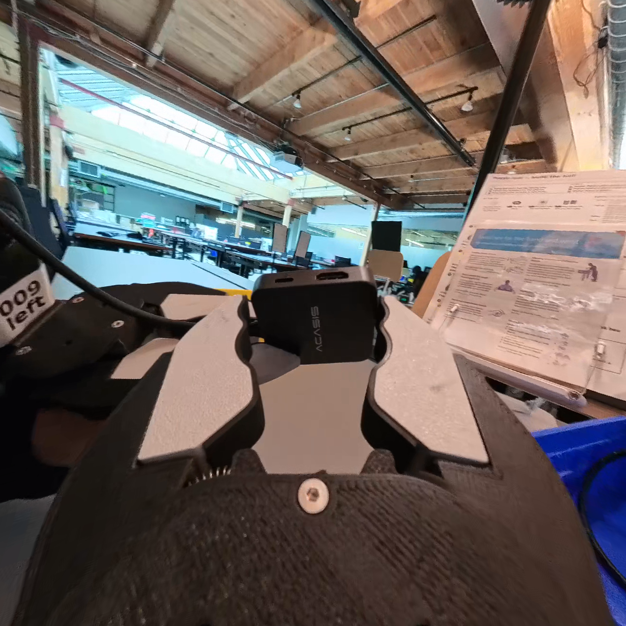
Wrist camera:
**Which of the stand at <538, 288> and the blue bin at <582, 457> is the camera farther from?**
the stand

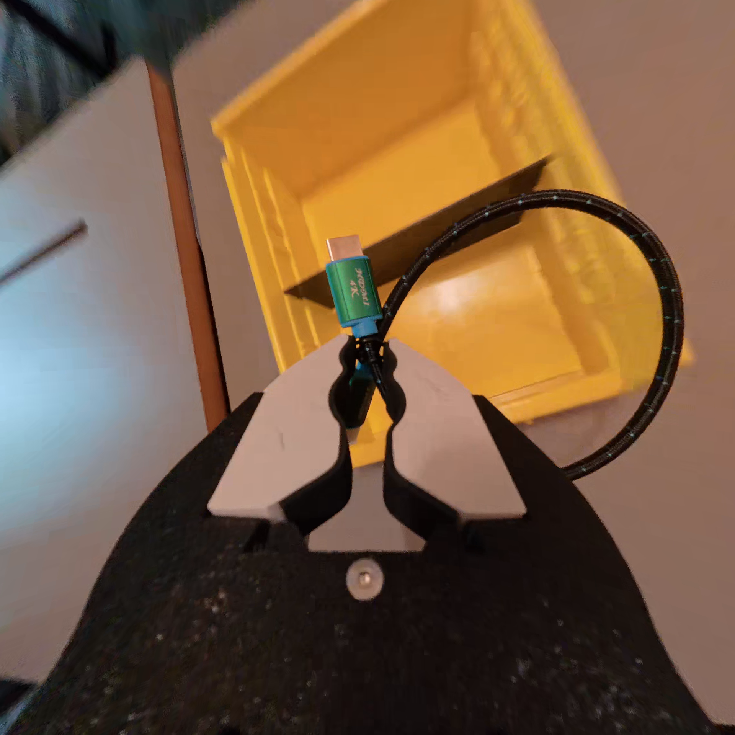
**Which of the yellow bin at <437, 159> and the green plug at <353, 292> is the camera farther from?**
the yellow bin

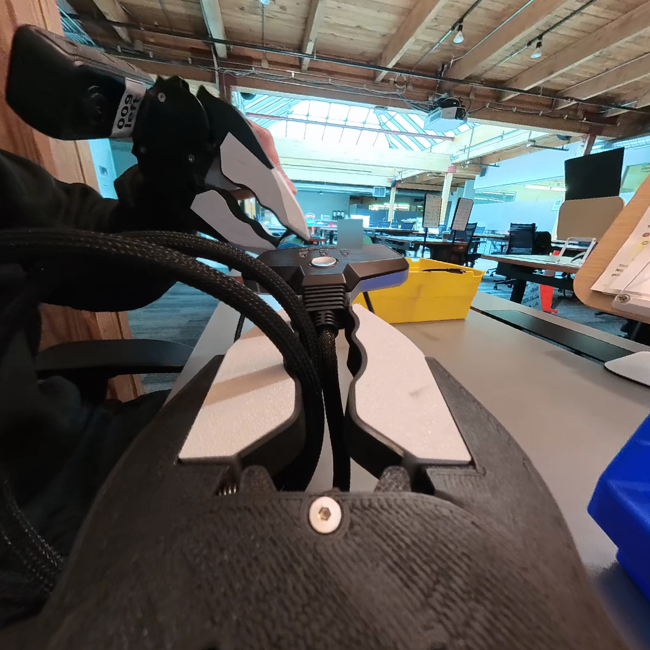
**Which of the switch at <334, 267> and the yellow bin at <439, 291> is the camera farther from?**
the yellow bin

